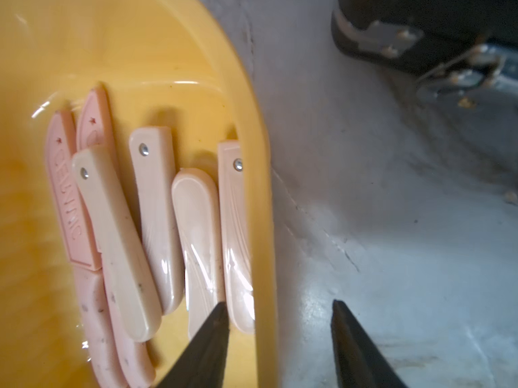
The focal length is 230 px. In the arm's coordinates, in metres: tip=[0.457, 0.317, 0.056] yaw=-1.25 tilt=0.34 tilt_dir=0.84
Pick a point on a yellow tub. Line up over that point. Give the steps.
Yellow tub: pixel (51, 39)
Going straight down, the gripper lands at: (283, 314)
Error right in the picture ≈ -0.114 m
Error up in the picture ≈ 0.111 m
Picture right, in the arm's axes = (cos(yaw), sin(yaw)) = (cos(-1.25), sin(-1.25)) = (0.315, -0.949)
Picture up, in the arm's axes = (-sin(yaw), cos(yaw)) = (0.949, 0.315)
Move = error right × picture right + error up × picture up = -0.114 × (0.315, -0.949) + 0.111 × (0.949, 0.315) = (0.069, 0.143) m
Goal = tip + move = (0.457, 0.317) + (0.069, 0.143) = (0.526, 0.460) m
Distance to move = √(0.069² + 0.143²) = 0.159 m
Lined up to begin with (within 0.02 m)? 0.159 ≥ 0.02, so no
